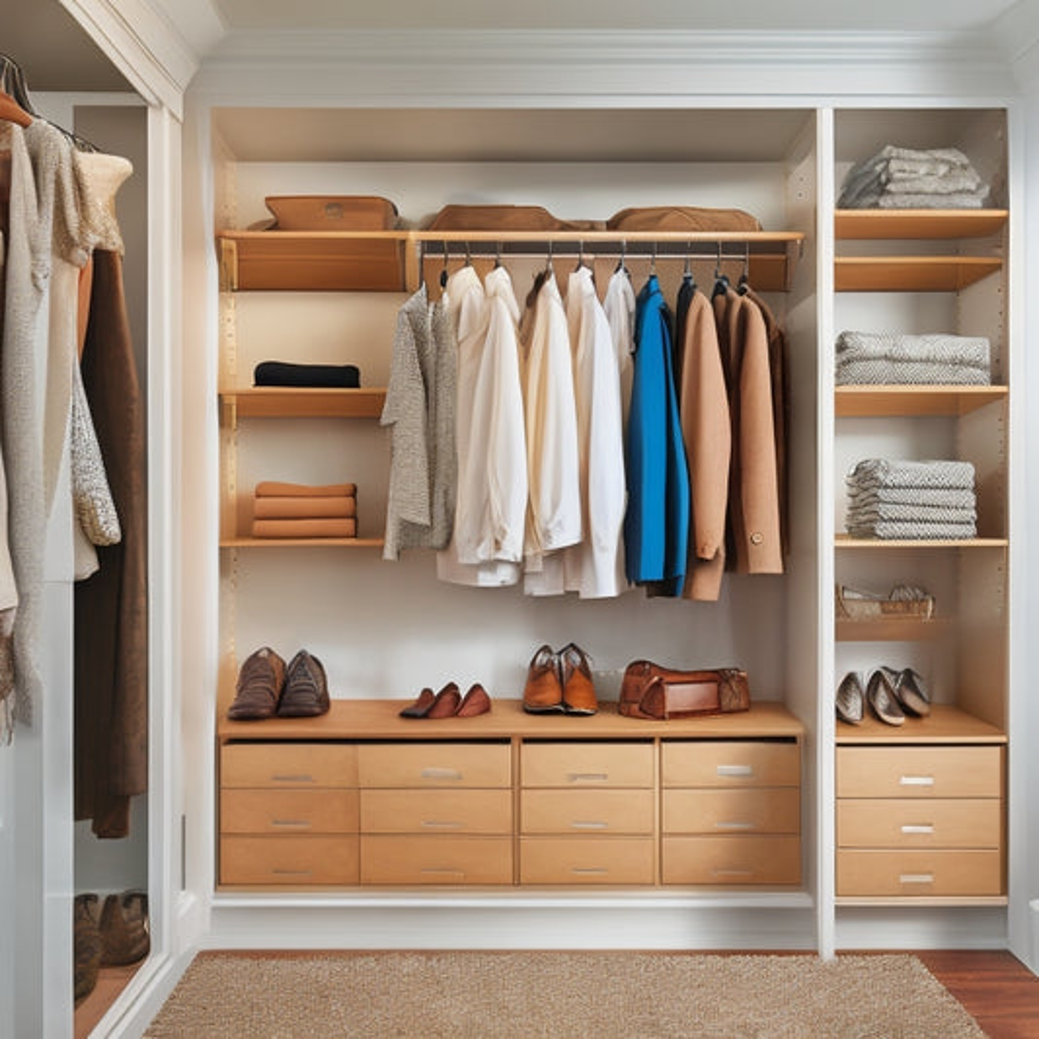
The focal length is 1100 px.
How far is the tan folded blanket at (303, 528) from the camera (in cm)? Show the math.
Edges: (251, 529), (356, 528)
Real span parallel to the image plane ≈ 30.4 cm
Span in pixels = √((356 - 251)² + (529 - 528)²) = 105 px
Depth = focal length · real span / span in pixels = 1100 · 30.4 / 105 = 318.5 cm
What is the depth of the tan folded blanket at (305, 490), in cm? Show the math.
Edges: (254, 489), (357, 489)
Real span parallel to the image plane ≈ 30.1 cm
Span in pixels = 357 - 254 = 103 px
Depth = focal length · real span / span in pixels = 1100 · 30.1 / 103 = 321.5 cm
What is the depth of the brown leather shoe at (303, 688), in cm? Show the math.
Edges: (303, 649), (303, 718)
Real span parallel to the image plane ≈ 20.1 cm
Span in pixels = 718 - 649 = 69 px
Depth = focal length · real span / span in pixels = 1100 · 20.1 / 69 = 320.4 cm
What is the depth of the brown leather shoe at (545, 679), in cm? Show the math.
Edges: (542, 646), (543, 714)
Real span parallel to the image plane ≈ 20.3 cm
Span in pixels = √((543 - 542)² + (714 - 646)²) = 68 px
Depth = focal length · real span / span in pixels = 1100 · 20.3 / 68 = 328.4 cm
